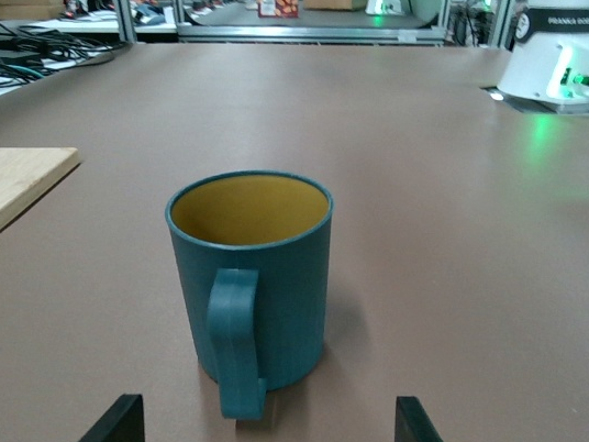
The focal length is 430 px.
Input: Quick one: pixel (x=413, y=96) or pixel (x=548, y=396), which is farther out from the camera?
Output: Pixel (x=413, y=96).
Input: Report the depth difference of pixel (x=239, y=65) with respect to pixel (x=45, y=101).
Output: 0.314 meters.
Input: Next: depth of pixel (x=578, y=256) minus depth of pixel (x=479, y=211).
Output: -0.068 meters.
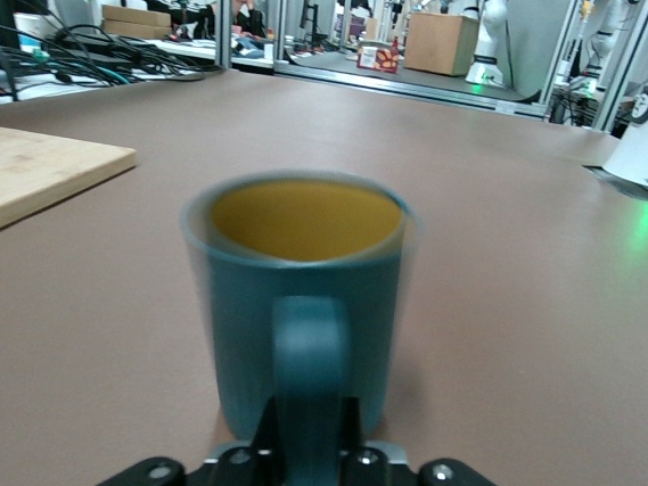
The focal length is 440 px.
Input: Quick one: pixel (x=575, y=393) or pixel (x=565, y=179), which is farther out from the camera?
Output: Pixel (x=565, y=179).
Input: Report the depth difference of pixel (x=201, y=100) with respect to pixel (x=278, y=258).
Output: 0.703 meters.
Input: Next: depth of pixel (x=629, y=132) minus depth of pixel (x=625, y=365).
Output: 0.444 meters.
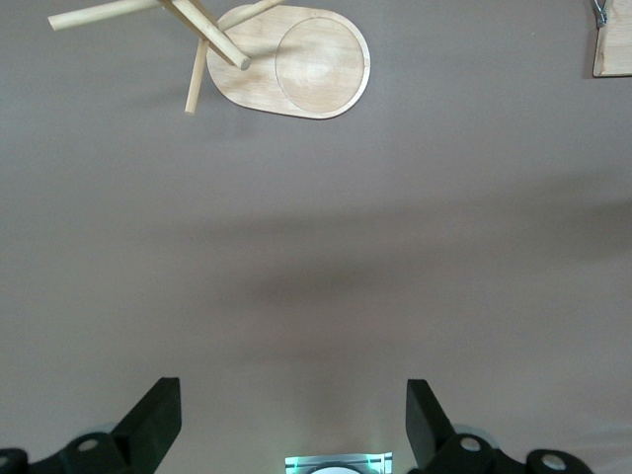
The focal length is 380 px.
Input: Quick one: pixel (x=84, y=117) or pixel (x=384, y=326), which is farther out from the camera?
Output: Pixel (x=384, y=326).
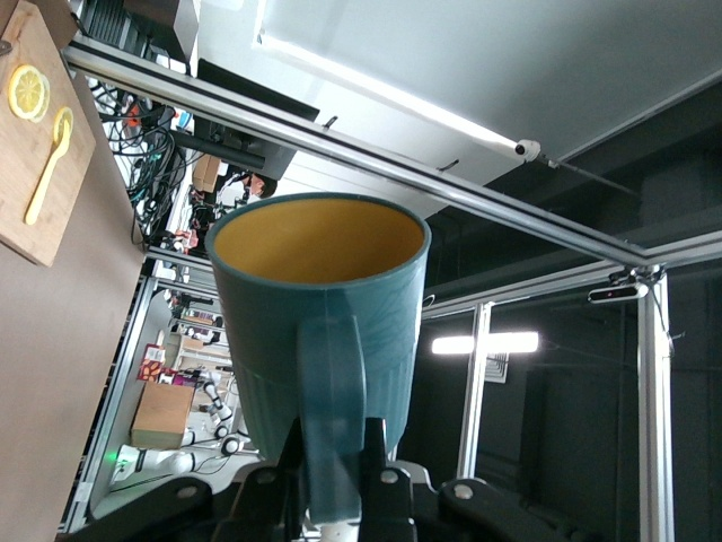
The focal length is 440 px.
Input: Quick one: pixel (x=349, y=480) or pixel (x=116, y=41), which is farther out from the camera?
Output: Pixel (x=116, y=41).
